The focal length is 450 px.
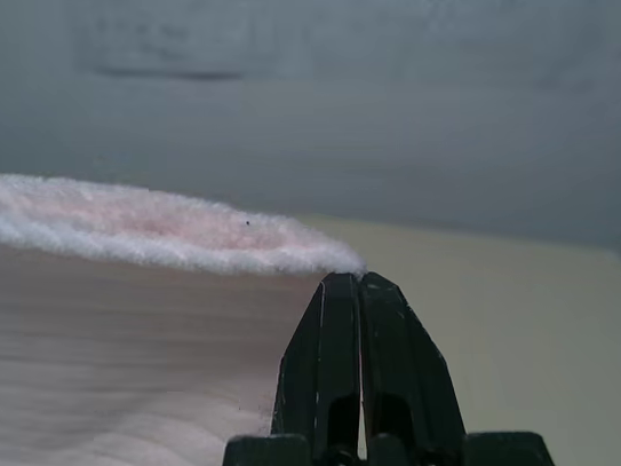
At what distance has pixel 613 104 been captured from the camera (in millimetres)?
1025

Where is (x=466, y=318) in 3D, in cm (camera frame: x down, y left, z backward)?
(11.0, -19.8, -57.2)

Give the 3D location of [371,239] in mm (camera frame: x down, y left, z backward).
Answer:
(14, -111, -830)

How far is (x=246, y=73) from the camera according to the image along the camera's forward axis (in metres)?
1.112

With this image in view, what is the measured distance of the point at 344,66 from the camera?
1073mm

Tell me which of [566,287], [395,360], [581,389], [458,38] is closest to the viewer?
[395,360]

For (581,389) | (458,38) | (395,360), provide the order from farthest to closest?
(458,38), (581,389), (395,360)

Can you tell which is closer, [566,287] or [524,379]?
[524,379]

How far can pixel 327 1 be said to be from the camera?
1.031 meters

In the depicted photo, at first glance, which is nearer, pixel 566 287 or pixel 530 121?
pixel 566 287

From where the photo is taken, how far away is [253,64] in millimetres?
1102

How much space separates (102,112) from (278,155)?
49.4cm

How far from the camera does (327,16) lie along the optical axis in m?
1.041

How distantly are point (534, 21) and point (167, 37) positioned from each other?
852 mm

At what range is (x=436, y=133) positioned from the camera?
1.094m

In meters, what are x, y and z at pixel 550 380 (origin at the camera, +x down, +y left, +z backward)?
(0.153, -0.249, -0.460)

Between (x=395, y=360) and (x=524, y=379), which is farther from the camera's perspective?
(x=524, y=379)

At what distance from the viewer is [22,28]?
1158 mm

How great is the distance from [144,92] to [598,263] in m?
1.098

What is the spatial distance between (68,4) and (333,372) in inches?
52.78

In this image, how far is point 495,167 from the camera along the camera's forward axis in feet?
3.609

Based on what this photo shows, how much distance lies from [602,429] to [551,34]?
2.951 ft

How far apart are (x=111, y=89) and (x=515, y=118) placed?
1.016 metres
